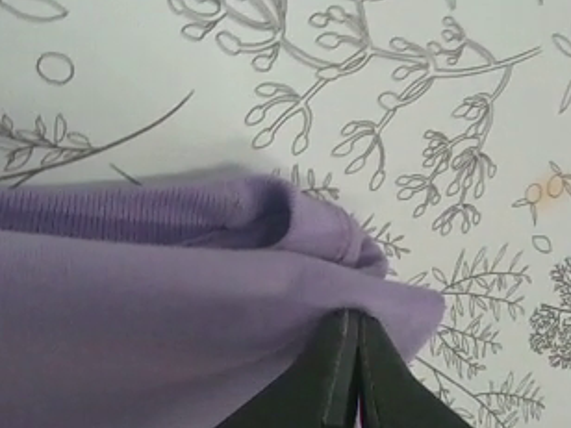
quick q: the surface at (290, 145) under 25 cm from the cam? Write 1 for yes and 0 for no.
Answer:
1
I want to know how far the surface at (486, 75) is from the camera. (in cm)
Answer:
18.7 cm
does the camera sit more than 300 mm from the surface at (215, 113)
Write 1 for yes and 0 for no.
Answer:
0
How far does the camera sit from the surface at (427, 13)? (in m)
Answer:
0.175 m
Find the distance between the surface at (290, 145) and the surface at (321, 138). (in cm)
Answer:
0.8 cm
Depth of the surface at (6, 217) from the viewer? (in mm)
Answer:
139 mm
